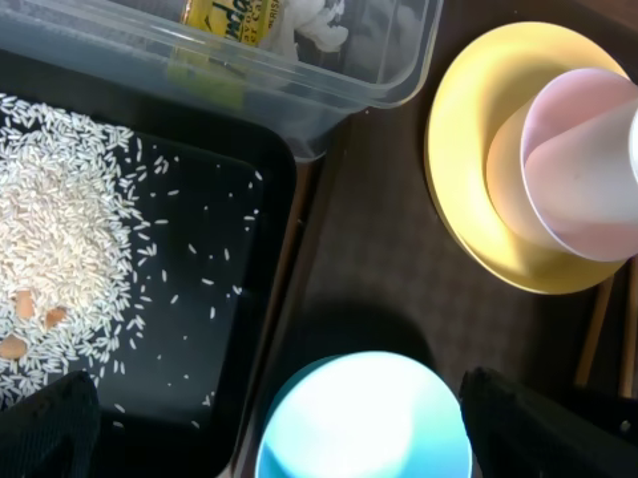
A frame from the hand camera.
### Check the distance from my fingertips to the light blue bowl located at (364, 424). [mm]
about 194 mm

